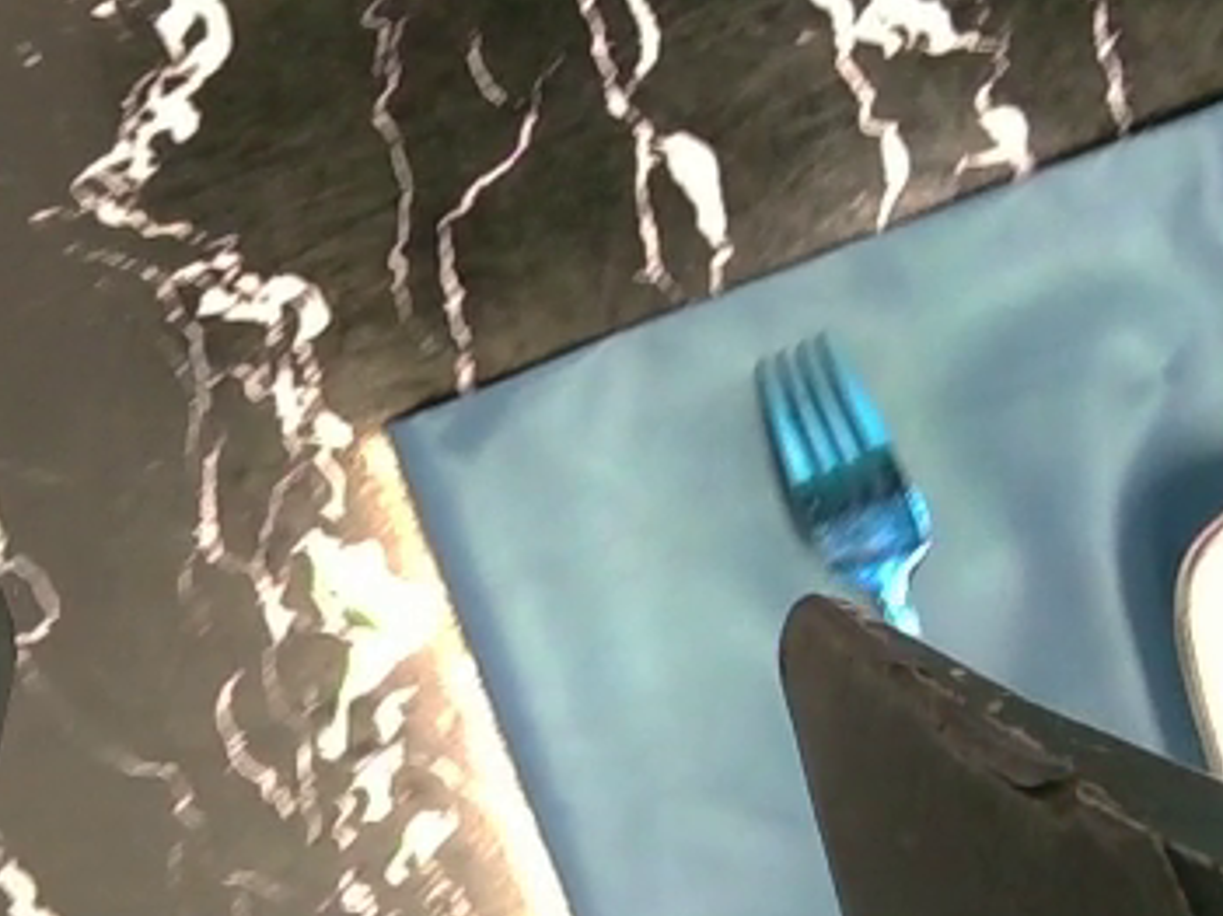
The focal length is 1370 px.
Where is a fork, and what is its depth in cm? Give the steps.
Location: (847, 491)
Opposite edges: (795, 520), (897, 466)
Size in pixels = sqrt((897 - 795)**2 + (520 - 466)**2) = 115 px
Actual size ~ 2.6 cm
Distance = focal length * actual size / size in pixels = 1370 * 2.6 / 115 = 31.0 cm
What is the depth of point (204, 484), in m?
0.346
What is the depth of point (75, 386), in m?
0.346
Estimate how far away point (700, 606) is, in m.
0.333
